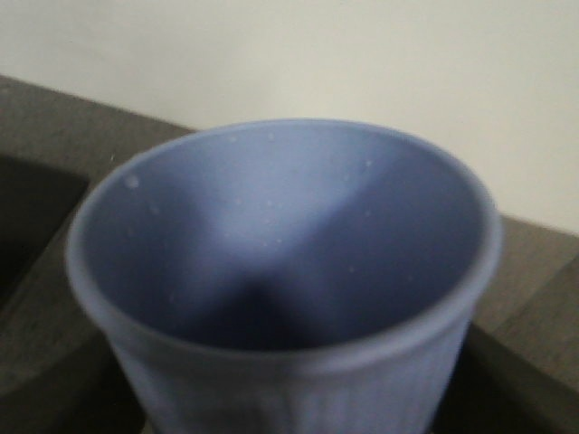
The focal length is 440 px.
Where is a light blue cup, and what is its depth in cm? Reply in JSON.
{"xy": [280, 276], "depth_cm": 14.3}
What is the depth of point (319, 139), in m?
0.122
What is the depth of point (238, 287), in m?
0.141
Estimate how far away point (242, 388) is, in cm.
6.1
